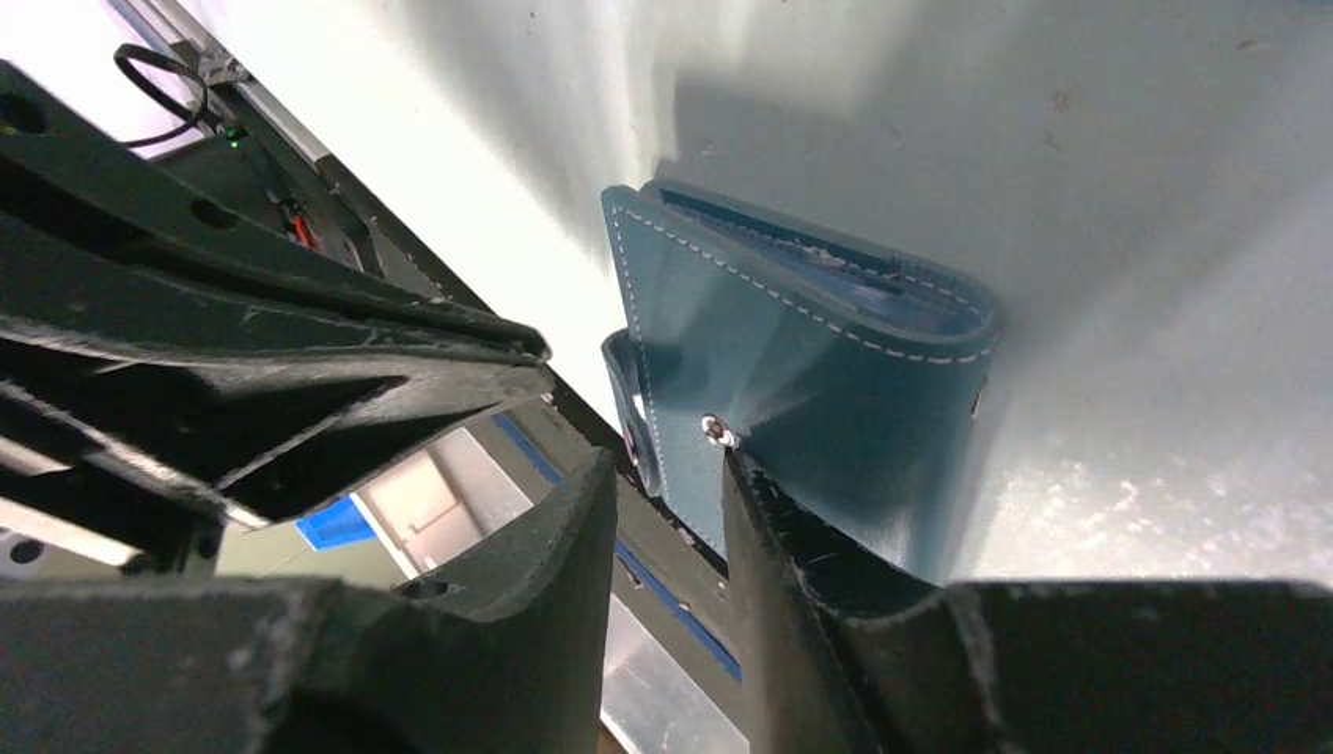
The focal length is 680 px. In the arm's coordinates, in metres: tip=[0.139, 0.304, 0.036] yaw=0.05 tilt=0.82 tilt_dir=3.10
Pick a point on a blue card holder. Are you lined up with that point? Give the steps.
Blue card holder: at (807, 336)
Going straight down, the gripper lands at: (699, 435)
Offset right in the image ≈ 0.023 m
Offset up in the image ≈ 0.048 m
Image right, in the arm's axes = (cos(yaw), sin(yaw)) = (cos(0.05), sin(0.05)) = (0.999, 0.050)
Image up, in the arm's axes = (-sin(yaw), cos(yaw)) = (-0.050, 0.999)
Move = offset right * image right + offset up * image up = 0.023 * (0.999, 0.050) + 0.048 * (-0.050, 0.999) = (0.021, 0.049) m
Goal = tip + move = (0.139, 0.304) + (0.021, 0.049) = (0.160, 0.353) m
Distance to move = sqrt(0.021^2 + 0.049^2) = 0.053 m
Lined up (within 0.02 m)? 0.053 >= 0.02, so no
